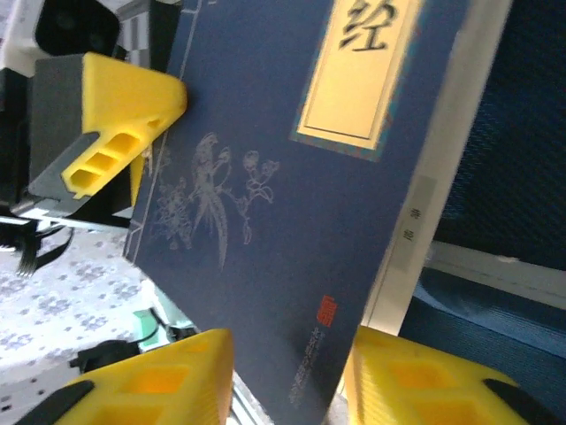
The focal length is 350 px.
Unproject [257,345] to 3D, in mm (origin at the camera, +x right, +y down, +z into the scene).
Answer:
(-8, 40, 103)

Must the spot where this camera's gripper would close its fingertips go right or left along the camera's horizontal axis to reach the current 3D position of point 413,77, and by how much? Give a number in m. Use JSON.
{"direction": "right", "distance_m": 0.026}

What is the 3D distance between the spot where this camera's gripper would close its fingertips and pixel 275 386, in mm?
15

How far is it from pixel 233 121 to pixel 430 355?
89mm

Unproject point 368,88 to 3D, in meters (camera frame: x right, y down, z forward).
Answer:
(0.020, -0.029, 0.081)

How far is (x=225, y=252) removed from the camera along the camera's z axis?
0.117 meters

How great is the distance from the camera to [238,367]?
108 mm

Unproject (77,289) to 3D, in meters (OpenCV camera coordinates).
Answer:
(-0.412, 0.154, 0.680)

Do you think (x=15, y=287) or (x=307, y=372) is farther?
(x=15, y=287)

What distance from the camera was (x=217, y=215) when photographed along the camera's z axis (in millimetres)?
121

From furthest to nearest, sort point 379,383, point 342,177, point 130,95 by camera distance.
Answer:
point 130,95 → point 342,177 → point 379,383

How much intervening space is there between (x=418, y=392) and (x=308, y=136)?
0.064m

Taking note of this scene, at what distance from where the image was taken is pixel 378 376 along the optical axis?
0.214 ft

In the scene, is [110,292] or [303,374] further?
[110,292]

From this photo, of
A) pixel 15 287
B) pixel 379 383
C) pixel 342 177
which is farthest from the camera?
pixel 15 287

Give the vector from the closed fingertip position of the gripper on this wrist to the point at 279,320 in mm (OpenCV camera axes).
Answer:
(-2, -5, 4)

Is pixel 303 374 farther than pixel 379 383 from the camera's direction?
Yes

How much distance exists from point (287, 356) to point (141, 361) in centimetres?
3.9

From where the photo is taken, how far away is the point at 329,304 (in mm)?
86

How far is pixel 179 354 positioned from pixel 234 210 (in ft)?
0.167

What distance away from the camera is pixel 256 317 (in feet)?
0.342

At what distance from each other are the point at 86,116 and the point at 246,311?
0.085 m

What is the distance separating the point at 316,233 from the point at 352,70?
41mm

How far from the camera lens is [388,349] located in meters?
0.076

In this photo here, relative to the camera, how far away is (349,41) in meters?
0.085

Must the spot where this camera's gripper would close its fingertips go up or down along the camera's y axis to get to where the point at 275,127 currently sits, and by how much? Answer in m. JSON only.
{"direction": "up", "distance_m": 0.061}

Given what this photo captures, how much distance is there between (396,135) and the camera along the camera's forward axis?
75mm
